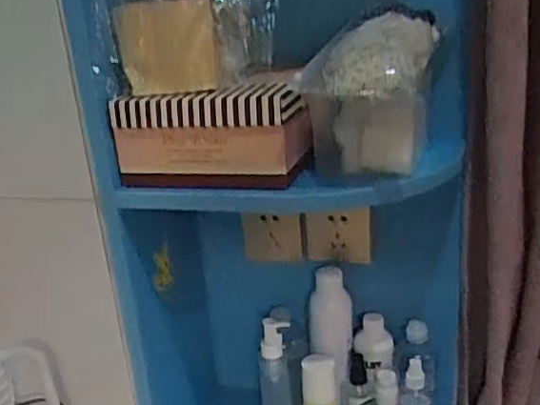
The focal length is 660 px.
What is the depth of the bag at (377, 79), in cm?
64.1
